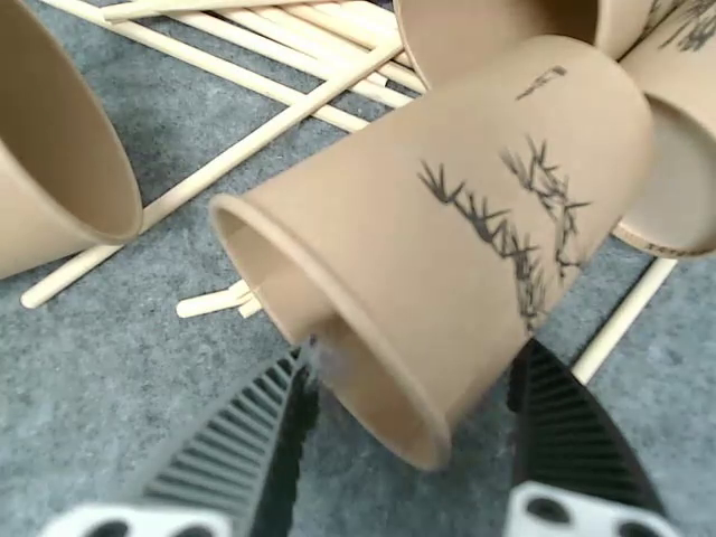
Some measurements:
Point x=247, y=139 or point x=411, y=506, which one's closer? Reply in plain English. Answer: point x=411, y=506
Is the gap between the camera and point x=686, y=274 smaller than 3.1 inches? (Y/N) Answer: N.
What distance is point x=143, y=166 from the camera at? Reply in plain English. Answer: Its depth is about 6.7 inches.
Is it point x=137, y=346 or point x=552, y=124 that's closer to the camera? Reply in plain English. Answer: Point x=552, y=124 is closer to the camera.
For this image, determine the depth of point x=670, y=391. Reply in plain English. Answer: Looks like 6.3 inches.
